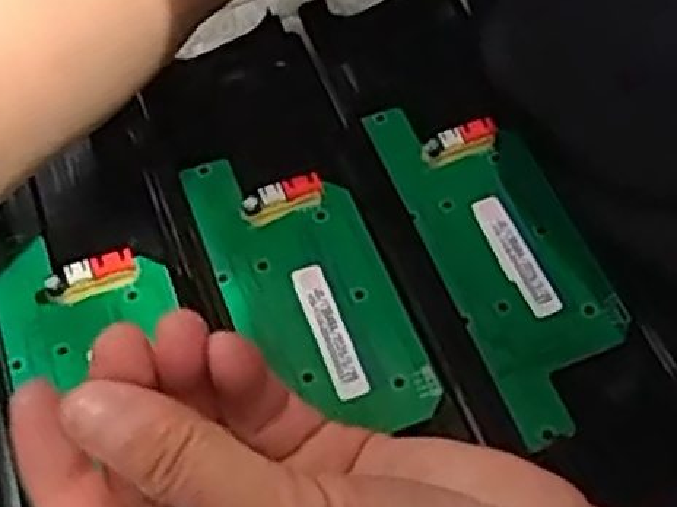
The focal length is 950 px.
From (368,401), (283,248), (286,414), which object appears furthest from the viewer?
(283,248)

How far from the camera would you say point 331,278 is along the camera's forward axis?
1.046 ft

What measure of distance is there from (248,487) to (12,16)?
132 mm

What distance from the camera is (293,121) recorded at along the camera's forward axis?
0.363m

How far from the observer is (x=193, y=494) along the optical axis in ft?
0.628

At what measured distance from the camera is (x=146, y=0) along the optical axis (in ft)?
0.922

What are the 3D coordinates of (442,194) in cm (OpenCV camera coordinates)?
(3.7, -2.1, 33.8)

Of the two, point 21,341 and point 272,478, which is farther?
point 21,341

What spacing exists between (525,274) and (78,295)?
0.486 feet

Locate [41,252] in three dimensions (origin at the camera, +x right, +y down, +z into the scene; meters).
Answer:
(-0.099, 0.000, 0.322)

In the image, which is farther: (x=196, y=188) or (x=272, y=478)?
(x=196, y=188)

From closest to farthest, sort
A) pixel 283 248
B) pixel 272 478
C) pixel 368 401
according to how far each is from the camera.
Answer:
pixel 272 478
pixel 368 401
pixel 283 248

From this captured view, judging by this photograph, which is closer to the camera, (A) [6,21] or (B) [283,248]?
(A) [6,21]

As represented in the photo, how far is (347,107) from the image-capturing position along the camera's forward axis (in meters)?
0.367

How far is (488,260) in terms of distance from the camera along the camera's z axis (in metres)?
0.324

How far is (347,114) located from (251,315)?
97 mm

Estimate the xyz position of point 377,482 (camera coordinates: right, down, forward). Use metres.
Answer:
(0.008, 0.047, 0.195)

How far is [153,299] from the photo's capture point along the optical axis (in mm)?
313

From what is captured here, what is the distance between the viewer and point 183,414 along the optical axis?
7.82 inches

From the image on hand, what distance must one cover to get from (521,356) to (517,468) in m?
0.096

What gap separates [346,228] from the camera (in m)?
0.330

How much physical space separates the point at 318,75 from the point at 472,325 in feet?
0.407

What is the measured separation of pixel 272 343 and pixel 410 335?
0.146ft
